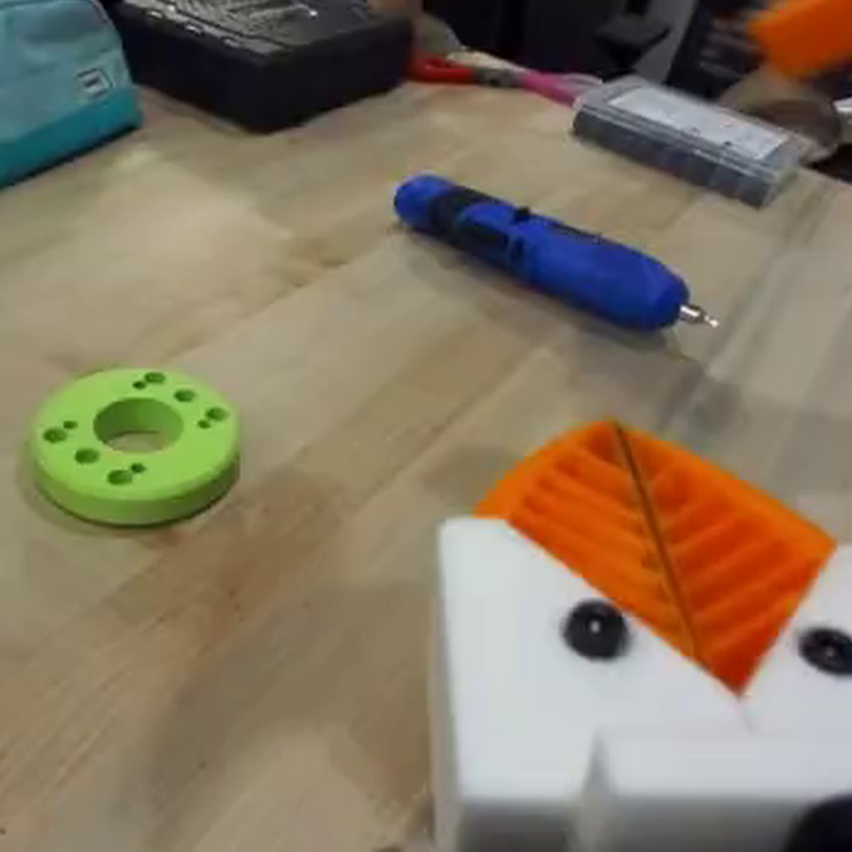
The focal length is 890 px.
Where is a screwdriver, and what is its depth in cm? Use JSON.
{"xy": [598, 275], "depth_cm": 54.5}
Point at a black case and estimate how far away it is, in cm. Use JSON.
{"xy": [268, 52], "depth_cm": 68.7}
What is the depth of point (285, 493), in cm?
40.2
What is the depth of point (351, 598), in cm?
36.0
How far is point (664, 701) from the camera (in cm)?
10.2
